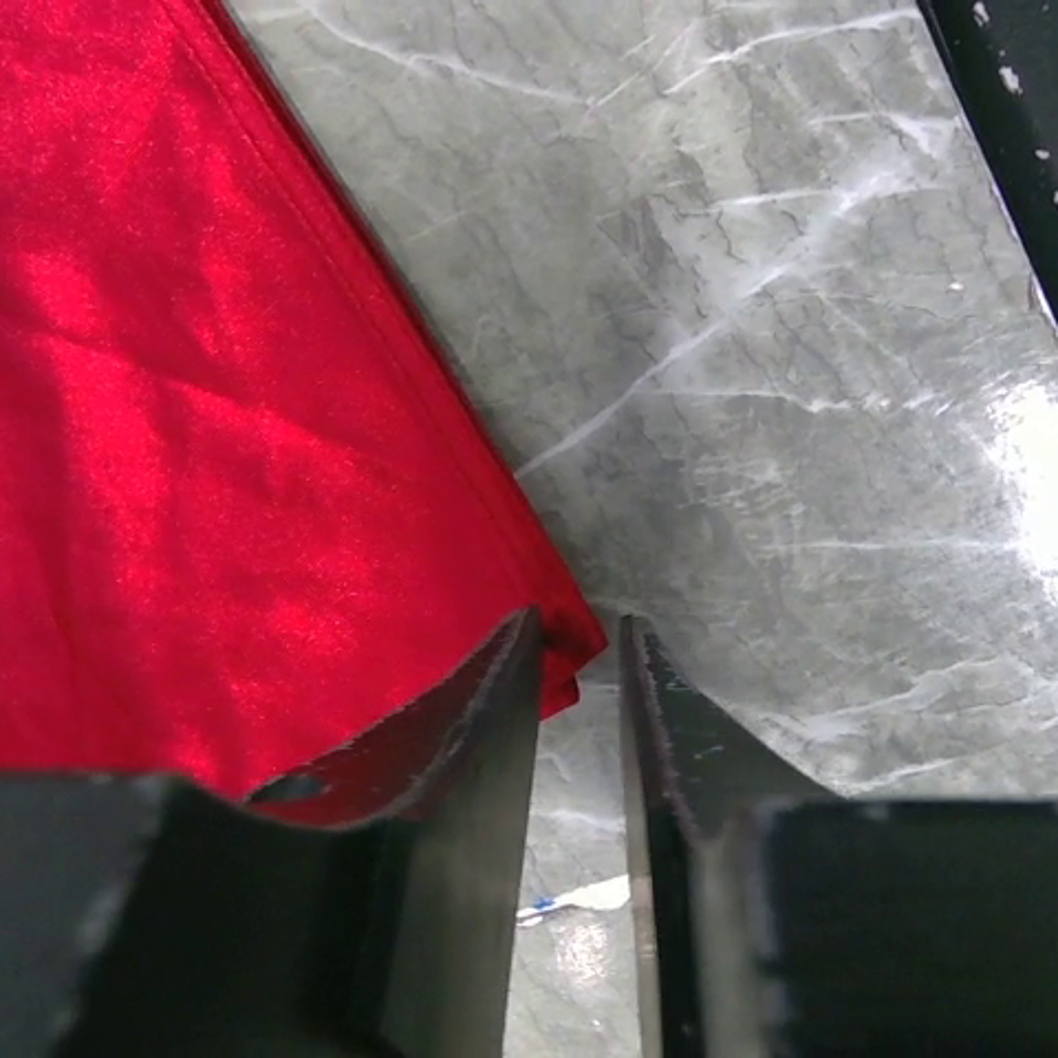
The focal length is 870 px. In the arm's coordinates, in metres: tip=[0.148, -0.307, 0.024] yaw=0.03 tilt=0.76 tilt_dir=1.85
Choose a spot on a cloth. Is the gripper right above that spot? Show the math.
Cloth: pixel (223, 519)
Spot straight below the gripper: (596, 621)
Error right in the picture ≈ -0.077 m
Error up in the picture ≈ 0.016 m
Picture right, in the arm's axes = (cos(yaw), sin(yaw)) = (cos(0.03), sin(0.03)) = (1.000, 0.030)
Picture up, in the arm's axes = (-sin(yaw), cos(yaw)) = (-0.030, 1.000)
Move = error right · picture right + error up · picture up = -0.077 · (1.000, 0.030) + 0.016 · (-0.030, 1.000) = (-0.077, 0.014) m
Target = tip + move = (0.148, -0.307) + (-0.077, 0.014) = (0.071, -0.293) m
Distance to move = √((-0.077)² + 0.014²) = 0.078 m
Lined up (within 0.02 m)? 0.078 ≥ 0.02, so no
